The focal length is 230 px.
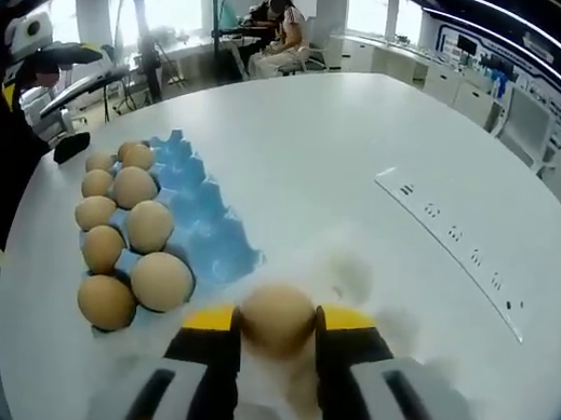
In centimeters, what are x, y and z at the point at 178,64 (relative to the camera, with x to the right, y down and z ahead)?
(-116.4, -166.1, 202.8)

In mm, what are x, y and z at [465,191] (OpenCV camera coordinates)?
(273, -23, 254)

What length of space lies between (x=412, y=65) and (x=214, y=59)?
2854mm

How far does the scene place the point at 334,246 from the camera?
0.160m

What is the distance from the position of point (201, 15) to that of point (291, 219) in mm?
4283

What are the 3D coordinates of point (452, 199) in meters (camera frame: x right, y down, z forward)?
(0.231, -0.012, 0.242)

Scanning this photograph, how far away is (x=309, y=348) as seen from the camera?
0.101 metres

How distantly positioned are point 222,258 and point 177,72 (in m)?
2.795

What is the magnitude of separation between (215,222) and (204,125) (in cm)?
23.5

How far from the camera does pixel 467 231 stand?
8.06 inches

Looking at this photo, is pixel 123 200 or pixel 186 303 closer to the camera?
pixel 186 303

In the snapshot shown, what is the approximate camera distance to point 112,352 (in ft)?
0.308

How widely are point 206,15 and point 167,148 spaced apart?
4.155 metres

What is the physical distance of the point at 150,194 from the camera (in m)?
0.176

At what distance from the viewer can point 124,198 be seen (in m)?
0.163

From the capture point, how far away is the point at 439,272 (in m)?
0.173

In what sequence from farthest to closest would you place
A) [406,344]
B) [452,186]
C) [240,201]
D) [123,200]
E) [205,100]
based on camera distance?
[205,100] > [452,186] > [240,201] > [123,200] > [406,344]

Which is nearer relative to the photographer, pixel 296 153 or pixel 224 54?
pixel 296 153

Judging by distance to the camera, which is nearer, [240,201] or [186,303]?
[186,303]

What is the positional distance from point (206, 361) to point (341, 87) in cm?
60.8

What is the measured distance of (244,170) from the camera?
26.5 cm

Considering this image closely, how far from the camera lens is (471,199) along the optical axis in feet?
0.800

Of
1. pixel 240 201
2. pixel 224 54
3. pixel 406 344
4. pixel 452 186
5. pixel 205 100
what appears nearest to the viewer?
pixel 406 344
